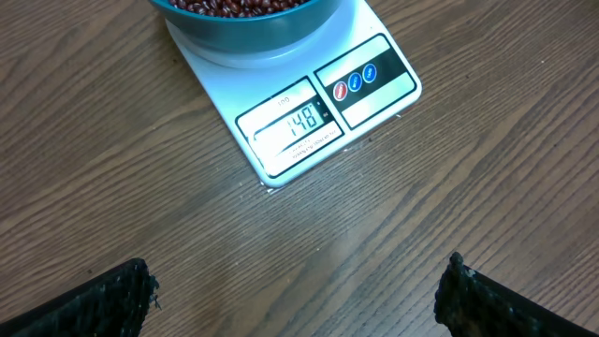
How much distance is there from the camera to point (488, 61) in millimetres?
268

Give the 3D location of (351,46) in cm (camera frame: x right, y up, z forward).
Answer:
(4.1, 10.0, 24.4)

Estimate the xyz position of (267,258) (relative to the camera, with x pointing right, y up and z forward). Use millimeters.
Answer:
(-26, -69, 234)

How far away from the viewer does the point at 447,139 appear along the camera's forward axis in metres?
0.254

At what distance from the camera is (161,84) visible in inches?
10.20

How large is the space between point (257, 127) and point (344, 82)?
0.255ft

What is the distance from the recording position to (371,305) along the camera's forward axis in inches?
9.04

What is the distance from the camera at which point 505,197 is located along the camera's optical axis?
0.246m

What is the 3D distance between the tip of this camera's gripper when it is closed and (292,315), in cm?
15.2

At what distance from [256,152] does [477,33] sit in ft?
0.743

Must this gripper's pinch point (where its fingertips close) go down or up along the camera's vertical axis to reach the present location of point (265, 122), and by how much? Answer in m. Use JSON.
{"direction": "up", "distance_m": 0.070}

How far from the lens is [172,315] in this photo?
0.226 metres

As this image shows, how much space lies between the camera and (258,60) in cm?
22.5

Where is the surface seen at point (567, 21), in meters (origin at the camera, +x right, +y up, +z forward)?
(0.244, 0.135, 0.276)

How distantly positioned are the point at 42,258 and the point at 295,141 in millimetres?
214

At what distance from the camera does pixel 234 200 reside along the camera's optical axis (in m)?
0.242

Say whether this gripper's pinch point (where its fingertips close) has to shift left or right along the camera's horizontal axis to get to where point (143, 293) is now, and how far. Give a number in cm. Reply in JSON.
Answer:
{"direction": "left", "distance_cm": 4.7}

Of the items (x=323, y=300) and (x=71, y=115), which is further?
(x=71, y=115)

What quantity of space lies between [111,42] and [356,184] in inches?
9.69

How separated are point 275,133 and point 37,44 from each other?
0.229 meters

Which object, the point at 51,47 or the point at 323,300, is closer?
the point at 323,300

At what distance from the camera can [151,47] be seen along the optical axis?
0.265 meters

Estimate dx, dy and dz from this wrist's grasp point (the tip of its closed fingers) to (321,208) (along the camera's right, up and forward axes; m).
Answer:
(0.017, 0.003, 0.147)

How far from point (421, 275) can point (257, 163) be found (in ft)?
0.502

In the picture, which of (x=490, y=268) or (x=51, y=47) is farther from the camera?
(x=51, y=47)
